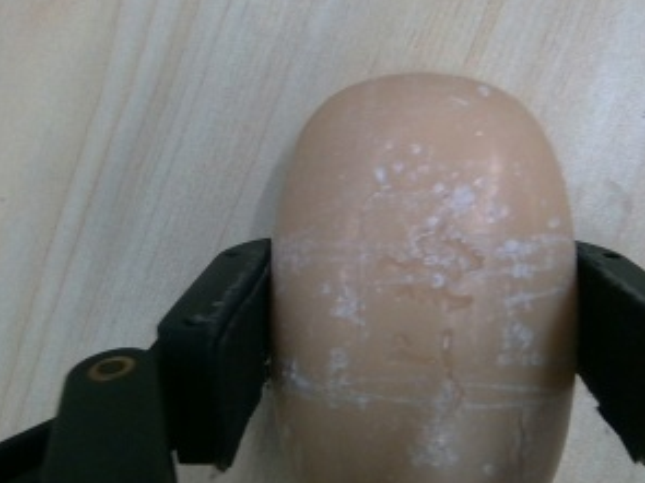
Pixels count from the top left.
Looking at this photo, what's the depth of the beige oval soap bar at [425, 252]?

Approximately 71 millimetres.

Find the distance between the point at [468, 51] and the camera.

105 millimetres from the camera.

farther from camera: the point at [230, 230] than the point at [350, 460]? Reply YES or NO.

YES

